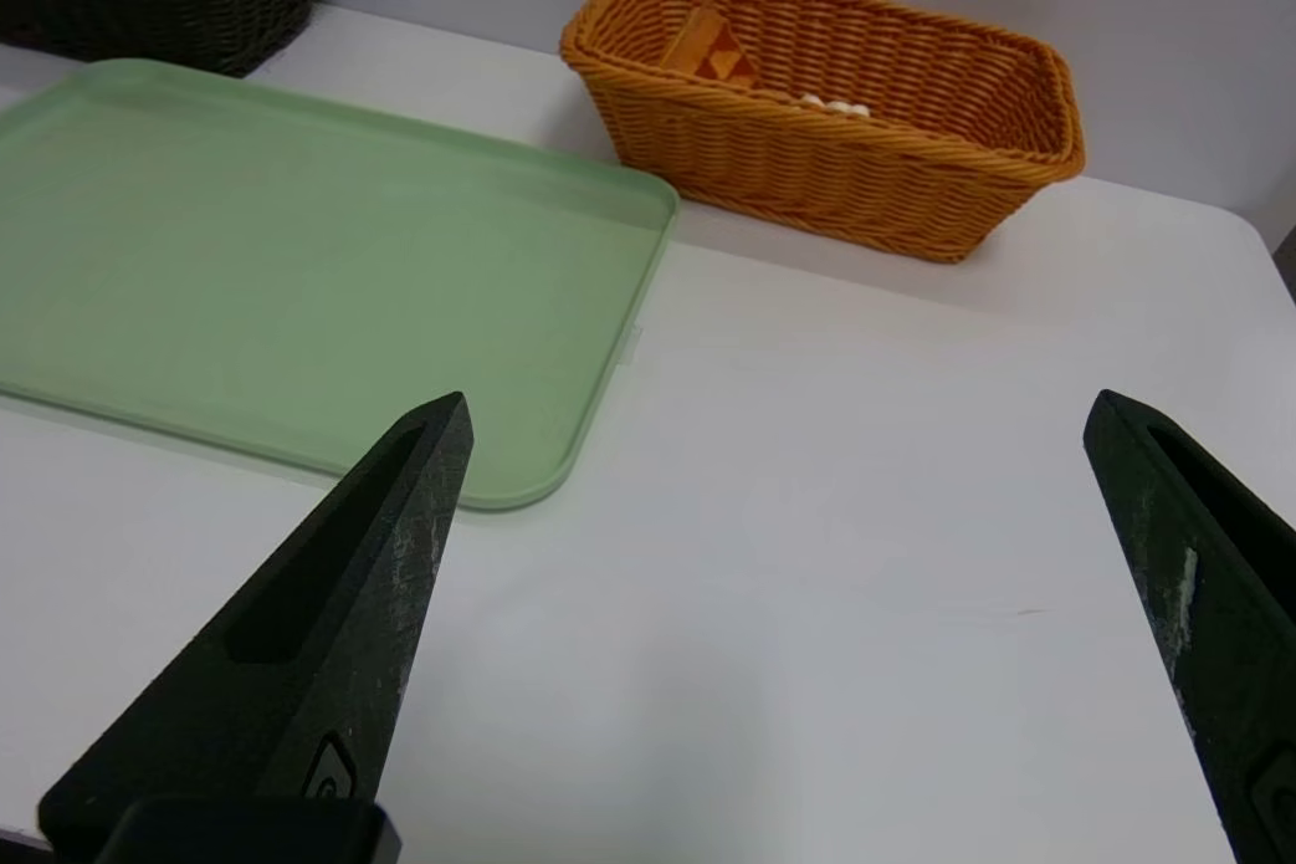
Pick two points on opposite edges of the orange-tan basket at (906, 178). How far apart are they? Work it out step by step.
Physical size ≈ 27.8 cm
Edge pixels: (561, 46), (1078, 172)
Apparent size = √((1078 − 561)² + (172 − 46)²) = 532 px
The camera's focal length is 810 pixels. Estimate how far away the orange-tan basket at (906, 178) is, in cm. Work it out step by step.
Distance = focal length × physical size / apparent size = 810 × 27.8 / 532 = 42.3 cm
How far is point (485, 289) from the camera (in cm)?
41.4
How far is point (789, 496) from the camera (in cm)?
35.3
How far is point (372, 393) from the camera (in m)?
0.358
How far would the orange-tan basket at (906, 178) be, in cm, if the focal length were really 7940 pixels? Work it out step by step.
Distance = focal length × physical size / apparent size = 7940 × 27.8 / 532 = 414.9 cm
